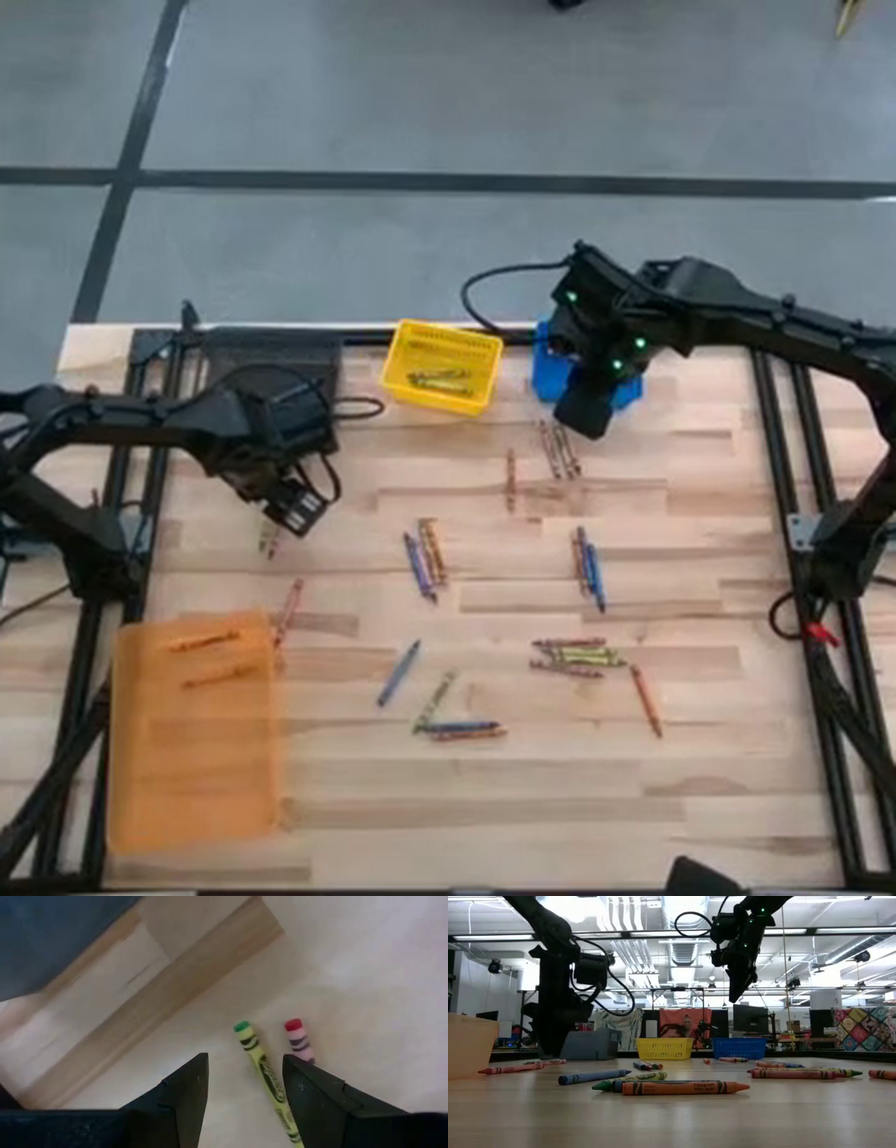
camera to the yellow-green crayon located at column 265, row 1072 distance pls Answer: 4.7 inches
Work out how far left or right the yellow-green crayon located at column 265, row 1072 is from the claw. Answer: Right: 0.4 inches
